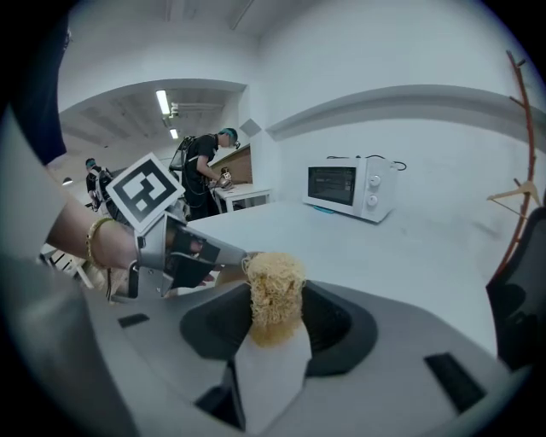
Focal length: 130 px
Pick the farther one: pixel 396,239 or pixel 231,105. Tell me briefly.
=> Between pixel 396,239 and pixel 231,105, the greater distance from the camera belongs to pixel 231,105.
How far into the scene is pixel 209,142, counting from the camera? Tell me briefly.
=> From where the picture was taken, pixel 209,142 is about 44.7 inches away.
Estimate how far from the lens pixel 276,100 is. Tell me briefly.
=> The camera is separated from pixel 276,100 by 45.1 inches.
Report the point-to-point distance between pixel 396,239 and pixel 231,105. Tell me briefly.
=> The actual distance between pixel 396,239 and pixel 231,105 is close to 139.8 inches.
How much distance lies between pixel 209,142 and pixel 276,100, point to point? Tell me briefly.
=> Measured in 3D, the distance from pixel 209,142 to pixel 276,100 is 34.4 inches.
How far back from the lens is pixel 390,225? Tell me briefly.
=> The camera sees pixel 390,225 at a depth of 16.8 inches.
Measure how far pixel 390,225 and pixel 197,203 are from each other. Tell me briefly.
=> Measured point to point, pixel 390,225 and pixel 197,203 are 61.9 inches apart.
